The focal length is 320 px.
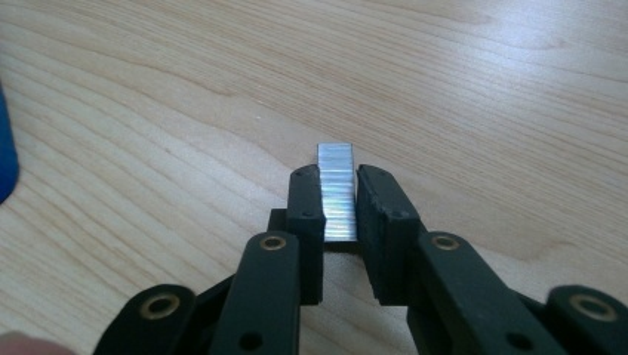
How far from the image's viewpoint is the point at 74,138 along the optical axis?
128 millimetres

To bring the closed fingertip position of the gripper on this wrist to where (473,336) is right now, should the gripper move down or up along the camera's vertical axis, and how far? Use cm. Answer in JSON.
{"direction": "down", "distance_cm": 1.7}

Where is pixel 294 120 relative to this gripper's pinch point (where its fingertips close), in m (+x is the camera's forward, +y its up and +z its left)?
(0.018, 0.029, 0.017)

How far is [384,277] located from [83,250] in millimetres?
101

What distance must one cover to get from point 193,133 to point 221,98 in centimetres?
2.0

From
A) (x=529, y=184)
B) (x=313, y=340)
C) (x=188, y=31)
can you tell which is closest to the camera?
(x=313, y=340)

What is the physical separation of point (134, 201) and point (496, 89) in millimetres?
151

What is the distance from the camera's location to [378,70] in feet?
0.463

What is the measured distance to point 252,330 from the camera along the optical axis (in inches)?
1.88

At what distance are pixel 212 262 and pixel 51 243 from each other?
0.189 ft

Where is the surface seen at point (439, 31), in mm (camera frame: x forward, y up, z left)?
(150, 68, -59)

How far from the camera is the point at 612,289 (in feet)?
0.330

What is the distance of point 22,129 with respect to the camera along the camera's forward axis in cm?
13.1

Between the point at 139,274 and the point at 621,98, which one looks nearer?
the point at 139,274

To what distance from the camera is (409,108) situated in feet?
0.432

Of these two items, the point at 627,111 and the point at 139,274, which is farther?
the point at 627,111

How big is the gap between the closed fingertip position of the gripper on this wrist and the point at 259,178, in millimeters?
30

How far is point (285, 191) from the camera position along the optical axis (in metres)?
0.117

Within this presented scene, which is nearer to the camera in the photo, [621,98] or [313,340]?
[313,340]

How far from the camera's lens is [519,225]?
11.0 cm

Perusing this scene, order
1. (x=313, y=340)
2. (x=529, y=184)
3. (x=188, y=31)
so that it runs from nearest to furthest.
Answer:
1. (x=313, y=340)
2. (x=529, y=184)
3. (x=188, y=31)

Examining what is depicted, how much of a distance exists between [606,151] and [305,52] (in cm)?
12.7

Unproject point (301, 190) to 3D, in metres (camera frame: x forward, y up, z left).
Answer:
(0.084, -0.003, 0.003)

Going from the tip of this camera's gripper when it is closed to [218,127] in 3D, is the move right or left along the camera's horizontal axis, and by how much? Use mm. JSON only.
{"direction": "left", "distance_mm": 47}

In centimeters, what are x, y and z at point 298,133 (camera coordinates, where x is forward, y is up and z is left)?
(12.8, 1.7, 0.6)

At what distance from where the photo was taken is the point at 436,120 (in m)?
0.129
